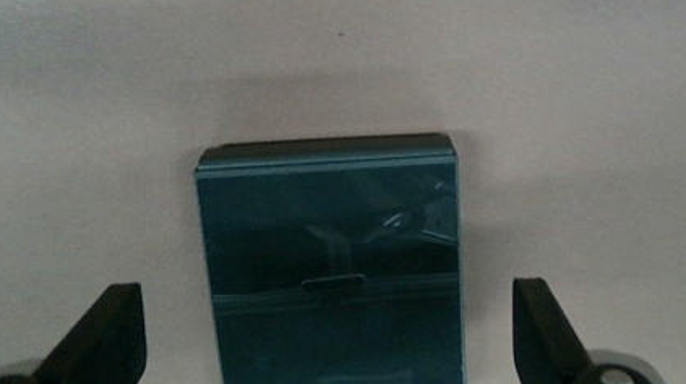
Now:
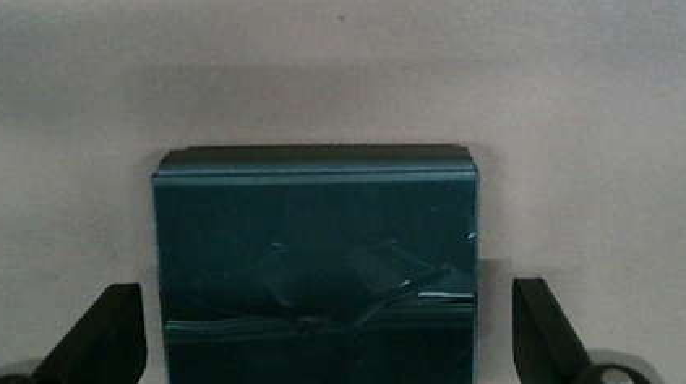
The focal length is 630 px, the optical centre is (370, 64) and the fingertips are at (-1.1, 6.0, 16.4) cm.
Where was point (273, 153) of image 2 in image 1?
[290, 147]
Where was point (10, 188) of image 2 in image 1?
[77, 183]
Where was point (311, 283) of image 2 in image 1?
[330, 259]
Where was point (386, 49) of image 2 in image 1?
[379, 57]
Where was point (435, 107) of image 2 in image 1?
[421, 103]
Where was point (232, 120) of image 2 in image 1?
[255, 122]
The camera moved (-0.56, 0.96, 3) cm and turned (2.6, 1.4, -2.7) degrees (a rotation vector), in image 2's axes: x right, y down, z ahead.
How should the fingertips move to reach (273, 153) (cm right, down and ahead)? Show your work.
Match in image 1: (290, 147)
Lens distortion: small
Without the rotation = (290, 147) rotated by (-2.6, -1.4, 2.7) degrees = (269, 172)
Disparity in y = 172 − 153 = 19 px
Pixels from centre = 172 − 64 = 108 px
Depth = (focal length × move down − pixels from centre × move ahead) / disparity = (630 × 0.96 − 108 × 3) / 19 = (604.8 − 324) / 19 = 280.8 / 19 = 14.8 cm
Right of the camera = (x − centre x) × depth / focal length = (273 − 370) × 14.8 / 630 = -2.3 cm
Down from the camera = (y − centre y) × depth / focal length = (153 − 64) × 14.8 / 630 = 2.1 cm
Offset = (right, down, depth) − fingertips = (-2.3, 2.1, 14.8) − (-1.1, 6.0, 16.4) = (-1.2, -3.9, -1.6) cm
Between the fingers? no
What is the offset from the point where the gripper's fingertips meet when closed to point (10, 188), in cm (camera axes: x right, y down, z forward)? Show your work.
Match in image 1: (77, 183)
Lens distortion: small
Without the rotation = (77, 183) rotated by (-2.6, -1.4, 2.7) degrees = (49, 200)
Disparity in x = 49 − 10 = 39 px
Pixels from centre = 49 − 370 = -321 px
Depth = (focal length × move right − pixels from centre × move ahead) / disparity = (630 × (-0.56) − (-321) × 3) / 39 = (-352.8 − (-963)) / 39 = 610.2 / 39 = 15.6 cm
Right of the camera = (x − centre x) × depth / focal length = (10 − 370) × 15.6 / 630 = -8.9 cm
Down from the camera = (y − centre y) × depth / focal length = (188 − 64) × 15.6 / 630 = 3.1 cm
Offset = (right, down, depth) − fingertips = (-8.9, 3.1, 15.6) − (-1.1, 6.0, 16.4) = (-7.8, -2.9, -0.8) cm
Between the fingers? no
